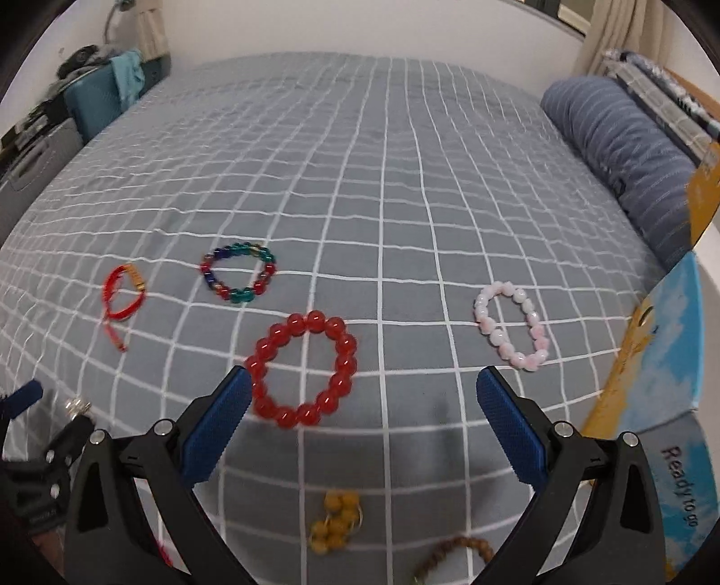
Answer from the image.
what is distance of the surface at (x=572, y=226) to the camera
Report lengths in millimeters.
318
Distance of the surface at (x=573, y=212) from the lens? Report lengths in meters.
0.346
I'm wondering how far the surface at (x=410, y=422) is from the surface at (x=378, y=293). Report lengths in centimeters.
9.6
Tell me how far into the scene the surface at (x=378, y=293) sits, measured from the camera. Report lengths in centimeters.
20.6
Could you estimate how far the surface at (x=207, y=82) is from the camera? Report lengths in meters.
0.581
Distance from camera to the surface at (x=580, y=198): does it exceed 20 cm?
Yes.
